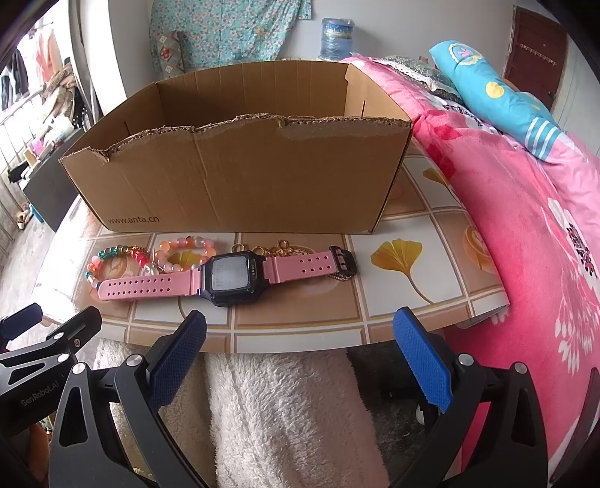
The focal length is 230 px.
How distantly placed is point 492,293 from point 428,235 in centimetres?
8.8

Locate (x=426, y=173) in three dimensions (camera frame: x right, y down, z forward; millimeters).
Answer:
(160, -93, 243)

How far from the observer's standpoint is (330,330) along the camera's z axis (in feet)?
0.501

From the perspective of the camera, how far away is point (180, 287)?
16.7 cm

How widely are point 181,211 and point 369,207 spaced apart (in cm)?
15.9

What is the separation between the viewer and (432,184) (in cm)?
23.2

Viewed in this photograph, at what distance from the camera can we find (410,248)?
0.188m

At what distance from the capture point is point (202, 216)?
0.185m

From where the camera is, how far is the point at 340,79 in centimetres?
25.9

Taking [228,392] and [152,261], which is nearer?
[228,392]

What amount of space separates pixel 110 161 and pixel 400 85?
0.565m

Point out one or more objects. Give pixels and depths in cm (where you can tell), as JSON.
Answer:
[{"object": "pink watch", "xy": [229, 278], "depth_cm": 16.8}, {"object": "cardboard box", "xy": [240, 176], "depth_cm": 15.4}, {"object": "gold chain", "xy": [281, 250]}]

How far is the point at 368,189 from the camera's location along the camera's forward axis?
16.7 cm

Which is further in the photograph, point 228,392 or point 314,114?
point 314,114

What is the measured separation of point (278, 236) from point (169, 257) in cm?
10.3

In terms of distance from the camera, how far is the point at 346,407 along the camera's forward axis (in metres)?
0.142

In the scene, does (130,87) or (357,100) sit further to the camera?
(130,87)

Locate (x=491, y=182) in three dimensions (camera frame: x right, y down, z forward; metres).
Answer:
(0.251, -0.085, 0.212)
